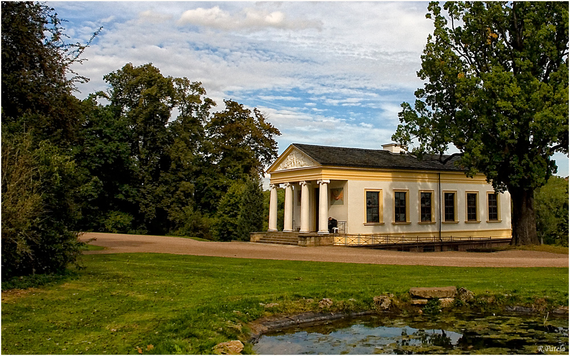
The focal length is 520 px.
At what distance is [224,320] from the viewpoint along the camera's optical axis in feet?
30.7

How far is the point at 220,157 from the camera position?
50.4 metres

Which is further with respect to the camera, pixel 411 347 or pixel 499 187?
pixel 499 187

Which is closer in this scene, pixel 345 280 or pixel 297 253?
pixel 345 280

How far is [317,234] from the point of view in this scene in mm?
31812

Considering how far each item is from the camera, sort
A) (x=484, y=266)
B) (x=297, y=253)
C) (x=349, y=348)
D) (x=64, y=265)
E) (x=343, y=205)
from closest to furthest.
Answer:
(x=349, y=348), (x=64, y=265), (x=484, y=266), (x=297, y=253), (x=343, y=205)

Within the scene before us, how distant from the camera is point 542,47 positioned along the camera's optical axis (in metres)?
26.3

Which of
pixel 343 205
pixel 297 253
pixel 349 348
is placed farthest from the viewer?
pixel 343 205

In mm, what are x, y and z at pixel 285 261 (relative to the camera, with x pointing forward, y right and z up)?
(21188, 12, -3399)

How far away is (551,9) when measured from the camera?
26766mm

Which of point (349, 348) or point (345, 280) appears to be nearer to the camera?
point (349, 348)

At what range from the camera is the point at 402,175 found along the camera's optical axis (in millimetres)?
35562

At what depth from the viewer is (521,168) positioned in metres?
26.7

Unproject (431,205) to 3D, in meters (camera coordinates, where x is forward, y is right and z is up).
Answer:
(36.97, 10.49, -1.94)

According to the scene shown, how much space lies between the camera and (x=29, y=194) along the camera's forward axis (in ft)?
38.7

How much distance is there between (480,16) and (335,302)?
2198 cm

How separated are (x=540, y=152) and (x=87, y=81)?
74.9 feet

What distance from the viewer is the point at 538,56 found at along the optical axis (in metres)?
26.7

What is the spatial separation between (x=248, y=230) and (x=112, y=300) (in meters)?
29.5

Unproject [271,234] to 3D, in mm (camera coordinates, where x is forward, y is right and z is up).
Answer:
(35281, -914, -3831)

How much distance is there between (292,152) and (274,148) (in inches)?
619

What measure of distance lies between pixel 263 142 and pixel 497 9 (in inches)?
1072

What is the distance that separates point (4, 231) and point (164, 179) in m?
37.1
